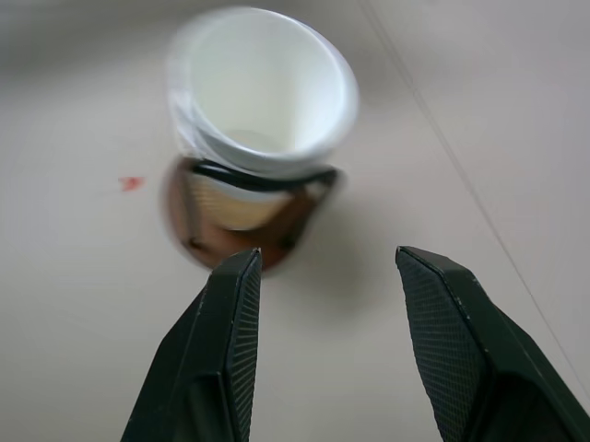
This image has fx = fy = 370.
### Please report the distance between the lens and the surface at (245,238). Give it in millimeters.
I'd estimate 248 millimeters.

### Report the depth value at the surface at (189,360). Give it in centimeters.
Close to 6.1 centimeters.

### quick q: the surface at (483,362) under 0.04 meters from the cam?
no

